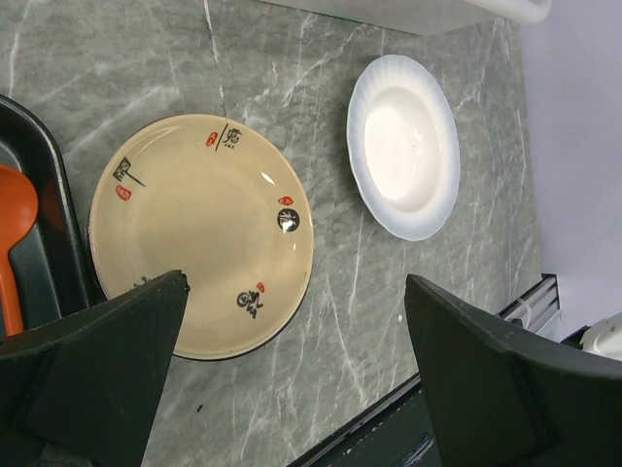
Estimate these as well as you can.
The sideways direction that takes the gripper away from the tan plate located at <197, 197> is right.
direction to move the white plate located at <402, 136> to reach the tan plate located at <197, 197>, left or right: left
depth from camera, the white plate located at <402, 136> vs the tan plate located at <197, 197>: farther
